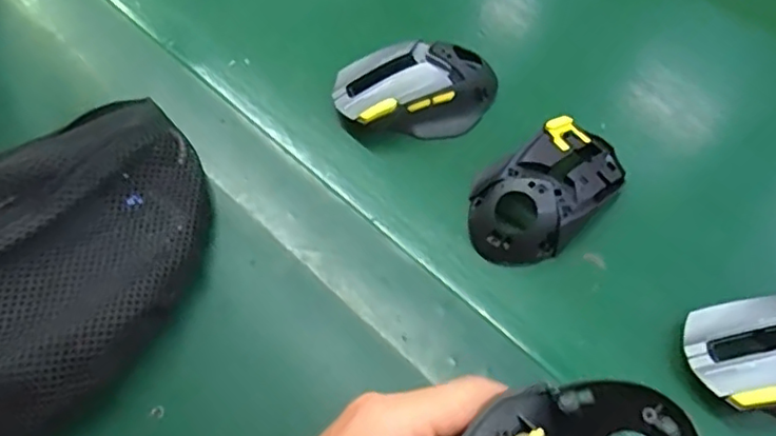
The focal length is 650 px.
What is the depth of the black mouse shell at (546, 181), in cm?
42.3
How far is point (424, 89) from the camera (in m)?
0.447
